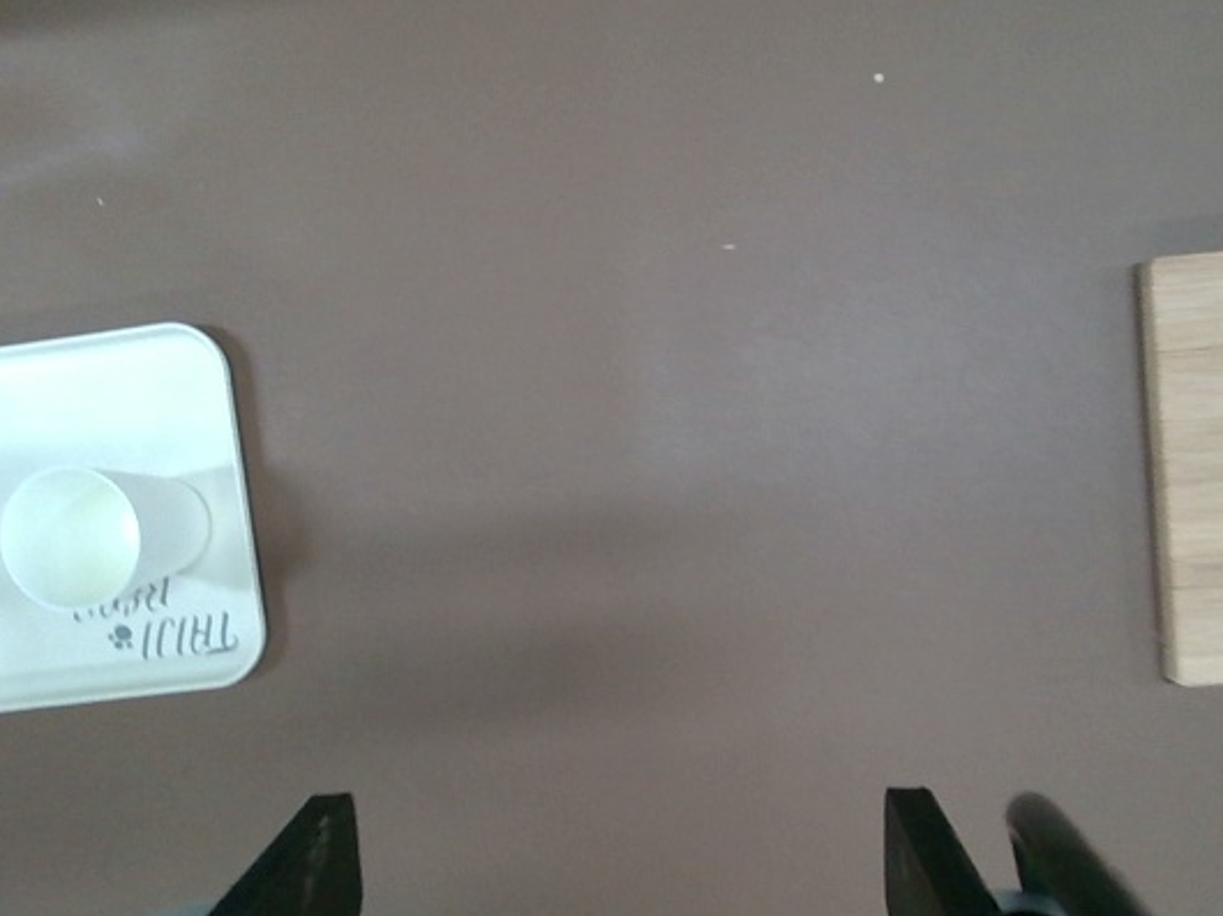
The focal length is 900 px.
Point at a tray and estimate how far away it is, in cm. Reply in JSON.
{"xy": [128, 400], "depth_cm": 53.9}
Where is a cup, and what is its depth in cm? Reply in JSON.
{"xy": [91, 534], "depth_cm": 50.7}
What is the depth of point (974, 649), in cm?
51.3
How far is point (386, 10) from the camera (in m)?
0.523
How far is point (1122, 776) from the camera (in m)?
0.509
